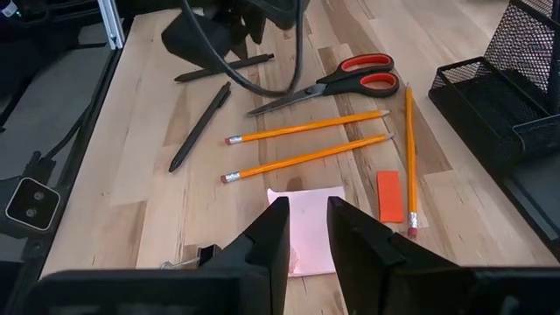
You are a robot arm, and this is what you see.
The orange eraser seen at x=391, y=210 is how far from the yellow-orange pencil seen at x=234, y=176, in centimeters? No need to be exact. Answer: About 16 centimeters
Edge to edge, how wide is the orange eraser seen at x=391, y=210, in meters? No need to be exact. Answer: About 0.02 meters
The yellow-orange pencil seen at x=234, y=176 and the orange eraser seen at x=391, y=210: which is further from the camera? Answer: The yellow-orange pencil
